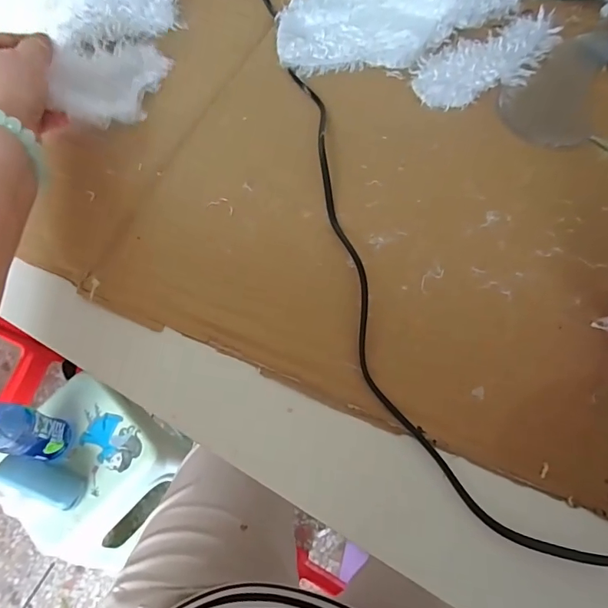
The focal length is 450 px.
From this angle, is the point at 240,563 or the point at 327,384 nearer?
the point at 327,384

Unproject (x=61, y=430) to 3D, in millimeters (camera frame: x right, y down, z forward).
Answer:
(-412, 214, 755)

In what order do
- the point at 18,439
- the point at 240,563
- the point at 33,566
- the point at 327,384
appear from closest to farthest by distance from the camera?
the point at 327,384, the point at 240,563, the point at 18,439, the point at 33,566

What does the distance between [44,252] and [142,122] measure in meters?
0.143

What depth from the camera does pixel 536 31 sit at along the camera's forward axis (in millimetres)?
383

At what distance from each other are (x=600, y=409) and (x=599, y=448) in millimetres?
23

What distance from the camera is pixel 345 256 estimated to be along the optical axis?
31.1 cm

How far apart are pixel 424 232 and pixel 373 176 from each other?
6.4 cm

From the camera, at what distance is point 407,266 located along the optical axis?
309 millimetres

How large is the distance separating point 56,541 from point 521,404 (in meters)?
0.772

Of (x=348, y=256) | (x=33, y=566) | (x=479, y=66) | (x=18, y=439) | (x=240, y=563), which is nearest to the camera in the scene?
(x=348, y=256)

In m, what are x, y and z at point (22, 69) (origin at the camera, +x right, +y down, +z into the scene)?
(-0.194, -0.162, 0.308)

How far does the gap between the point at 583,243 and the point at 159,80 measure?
38.2 centimetres

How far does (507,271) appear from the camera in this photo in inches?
11.90

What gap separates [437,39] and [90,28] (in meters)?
0.319

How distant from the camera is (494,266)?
1.001 feet

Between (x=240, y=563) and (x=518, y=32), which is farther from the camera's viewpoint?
(x=240, y=563)

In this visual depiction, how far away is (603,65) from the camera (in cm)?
39.0

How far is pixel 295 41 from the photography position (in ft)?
1.299

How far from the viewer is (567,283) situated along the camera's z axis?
29.6 centimetres

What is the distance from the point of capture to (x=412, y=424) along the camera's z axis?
10.41 inches

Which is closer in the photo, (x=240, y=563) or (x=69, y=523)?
(x=240, y=563)

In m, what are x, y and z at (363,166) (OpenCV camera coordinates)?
(0.047, -0.108, 0.353)
